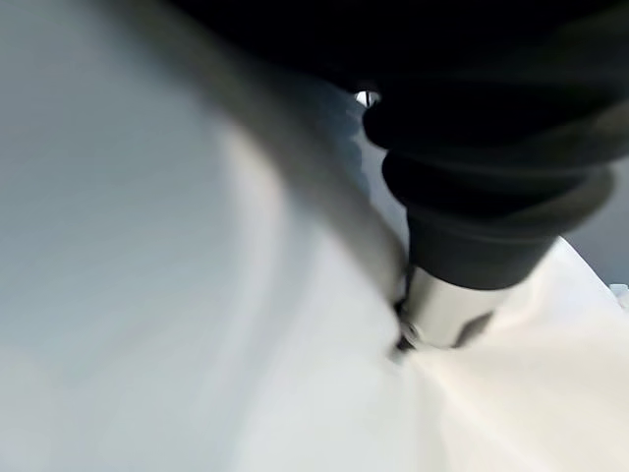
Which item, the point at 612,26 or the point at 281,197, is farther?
the point at 281,197

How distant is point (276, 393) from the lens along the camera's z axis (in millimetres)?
136

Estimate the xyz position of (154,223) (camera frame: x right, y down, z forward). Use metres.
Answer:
(-0.043, -0.008, 0.080)

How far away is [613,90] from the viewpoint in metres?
0.074

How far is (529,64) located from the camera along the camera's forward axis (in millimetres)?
75

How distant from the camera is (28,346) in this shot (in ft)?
0.209

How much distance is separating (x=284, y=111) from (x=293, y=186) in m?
0.050

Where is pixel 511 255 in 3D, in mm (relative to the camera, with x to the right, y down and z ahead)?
(83, 1, 135)

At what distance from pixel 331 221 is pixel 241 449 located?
0.321 feet

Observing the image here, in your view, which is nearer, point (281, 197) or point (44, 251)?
point (44, 251)

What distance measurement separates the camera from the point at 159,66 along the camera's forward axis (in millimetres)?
84

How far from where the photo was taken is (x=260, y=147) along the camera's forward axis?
0.320 ft

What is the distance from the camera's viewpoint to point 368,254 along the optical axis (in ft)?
0.456

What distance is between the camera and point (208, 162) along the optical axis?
8.9 centimetres

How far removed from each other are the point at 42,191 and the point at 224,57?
0.245 feet

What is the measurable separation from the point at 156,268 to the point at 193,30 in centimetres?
7.5

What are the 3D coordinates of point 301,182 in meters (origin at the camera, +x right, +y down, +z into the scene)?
(-0.007, -0.024, 0.105)

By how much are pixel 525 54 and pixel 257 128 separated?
0.074m

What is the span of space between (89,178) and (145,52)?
0.124 feet

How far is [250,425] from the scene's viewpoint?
12.7cm
